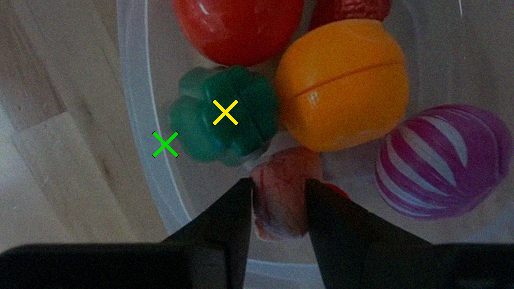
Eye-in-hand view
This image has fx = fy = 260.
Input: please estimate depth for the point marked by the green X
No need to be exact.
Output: The camera sees the point marked by the green X at a depth of 16 cm.
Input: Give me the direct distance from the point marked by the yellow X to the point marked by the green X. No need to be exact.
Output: The distance from the point marked by the yellow X to the point marked by the green X is 8 cm.
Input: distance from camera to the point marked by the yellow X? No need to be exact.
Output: The estimated depth of the point marked by the yellow X from the camera is 9 cm.
